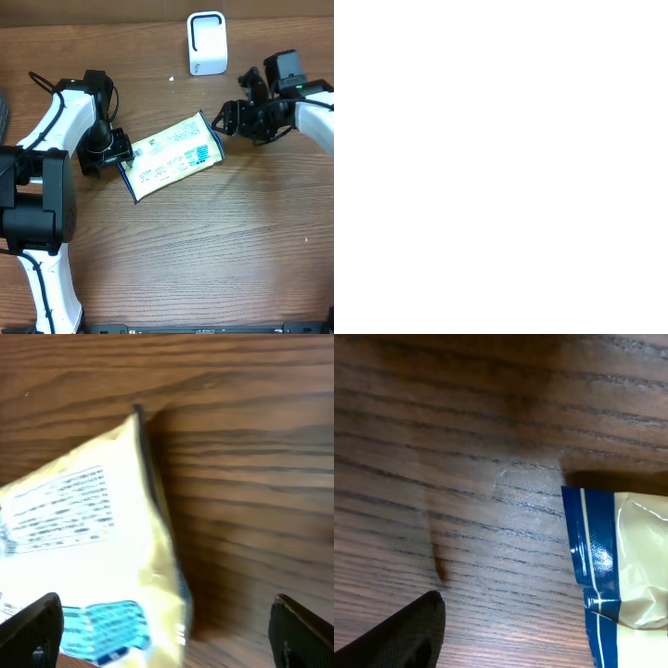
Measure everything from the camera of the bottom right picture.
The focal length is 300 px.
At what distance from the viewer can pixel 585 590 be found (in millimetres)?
94

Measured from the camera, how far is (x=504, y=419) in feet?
0.222

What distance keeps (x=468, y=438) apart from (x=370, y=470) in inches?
1.05

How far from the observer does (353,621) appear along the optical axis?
121mm

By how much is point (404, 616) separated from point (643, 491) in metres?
0.068

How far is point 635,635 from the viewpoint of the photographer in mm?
95

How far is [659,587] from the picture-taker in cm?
8.1

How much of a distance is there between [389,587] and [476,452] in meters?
0.061

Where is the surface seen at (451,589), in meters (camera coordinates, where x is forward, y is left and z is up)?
(0.105, 0.016, -0.030)

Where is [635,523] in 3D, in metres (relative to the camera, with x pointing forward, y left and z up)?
(0.072, -0.034, -0.006)

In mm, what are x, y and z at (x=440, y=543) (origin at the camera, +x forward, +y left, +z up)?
(93, 18, -13)

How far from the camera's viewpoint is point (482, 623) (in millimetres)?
116

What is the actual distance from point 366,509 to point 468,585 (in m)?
0.040

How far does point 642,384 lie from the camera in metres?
0.059

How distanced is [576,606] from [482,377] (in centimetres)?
8.2

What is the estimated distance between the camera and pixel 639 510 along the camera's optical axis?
0.071 meters

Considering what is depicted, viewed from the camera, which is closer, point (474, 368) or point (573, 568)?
point (474, 368)

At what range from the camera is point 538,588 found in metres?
0.101

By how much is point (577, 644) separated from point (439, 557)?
70 millimetres

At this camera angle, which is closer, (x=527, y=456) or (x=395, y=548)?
(x=527, y=456)

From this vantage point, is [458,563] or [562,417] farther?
[458,563]
